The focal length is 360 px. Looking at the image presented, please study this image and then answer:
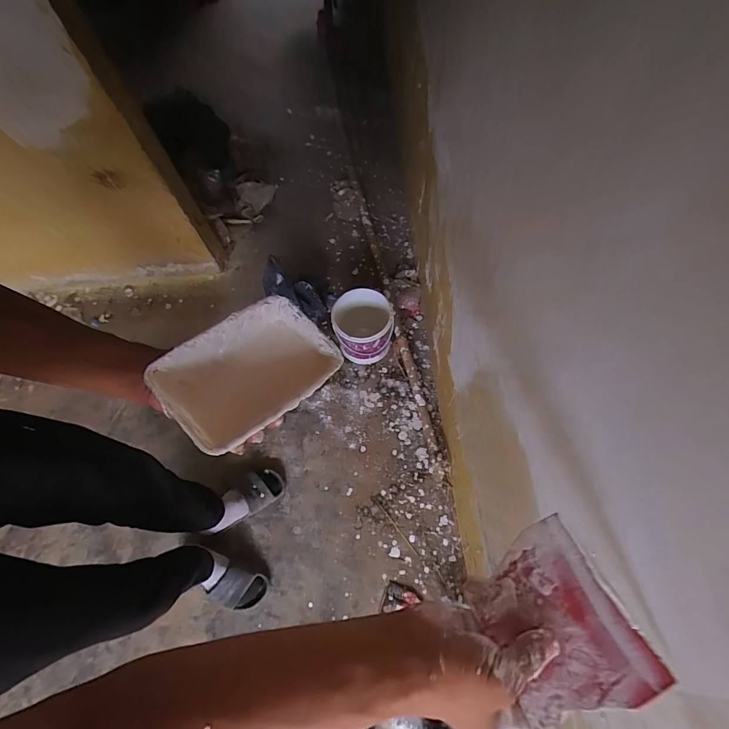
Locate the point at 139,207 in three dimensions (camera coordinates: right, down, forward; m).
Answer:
(-0.653, -0.456, 1.056)

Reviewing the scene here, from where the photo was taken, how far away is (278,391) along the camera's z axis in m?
0.442

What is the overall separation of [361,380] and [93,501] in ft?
2.455

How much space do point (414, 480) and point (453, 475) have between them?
0.385 ft

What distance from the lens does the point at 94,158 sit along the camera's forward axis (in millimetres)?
922

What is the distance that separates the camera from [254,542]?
1016 mm

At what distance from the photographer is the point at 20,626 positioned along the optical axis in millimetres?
458

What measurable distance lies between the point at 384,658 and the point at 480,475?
0.594 m

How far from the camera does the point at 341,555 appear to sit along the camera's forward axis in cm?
99.4

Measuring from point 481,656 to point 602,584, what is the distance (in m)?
0.123

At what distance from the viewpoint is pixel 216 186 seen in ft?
4.430

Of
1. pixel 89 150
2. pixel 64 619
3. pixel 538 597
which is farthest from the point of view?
pixel 89 150

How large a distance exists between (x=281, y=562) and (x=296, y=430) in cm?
37.1

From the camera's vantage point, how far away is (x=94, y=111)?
2.694ft

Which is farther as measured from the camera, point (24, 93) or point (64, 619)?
point (24, 93)

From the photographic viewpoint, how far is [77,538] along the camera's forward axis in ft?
3.365

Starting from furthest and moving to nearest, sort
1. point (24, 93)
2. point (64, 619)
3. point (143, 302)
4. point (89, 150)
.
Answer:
point (143, 302) > point (89, 150) > point (24, 93) > point (64, 619)

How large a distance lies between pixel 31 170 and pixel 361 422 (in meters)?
1.090

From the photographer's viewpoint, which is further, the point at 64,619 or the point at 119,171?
the point at 119,171

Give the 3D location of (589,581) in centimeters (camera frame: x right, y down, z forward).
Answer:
(18.2, 17.6, 29.5)

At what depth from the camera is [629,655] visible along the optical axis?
269mm

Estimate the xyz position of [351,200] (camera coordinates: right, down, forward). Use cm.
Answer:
(-4.8, -62.5, 139.1)

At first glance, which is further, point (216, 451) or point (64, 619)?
point (64, 619)
